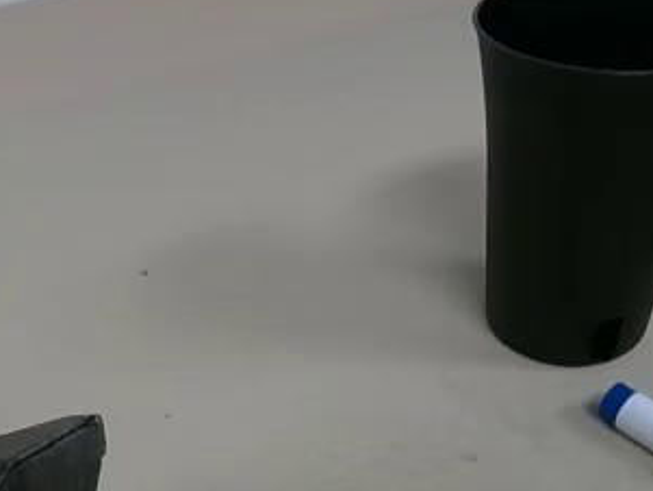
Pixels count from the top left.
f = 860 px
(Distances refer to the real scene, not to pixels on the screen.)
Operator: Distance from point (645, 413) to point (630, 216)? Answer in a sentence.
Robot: A string stretched from point (630, 216) to point (645, 413) would measure 0.062 m.
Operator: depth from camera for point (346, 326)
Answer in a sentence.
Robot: The estimated depth of point (346, 326) from the camera is 0.320 m.
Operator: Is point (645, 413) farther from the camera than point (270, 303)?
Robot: No
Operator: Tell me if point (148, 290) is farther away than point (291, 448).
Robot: Yes
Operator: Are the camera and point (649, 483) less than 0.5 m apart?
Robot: Yes
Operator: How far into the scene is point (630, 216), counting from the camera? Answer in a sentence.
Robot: In this image, the depth of point (630, 216) is roughly 0.264 m.
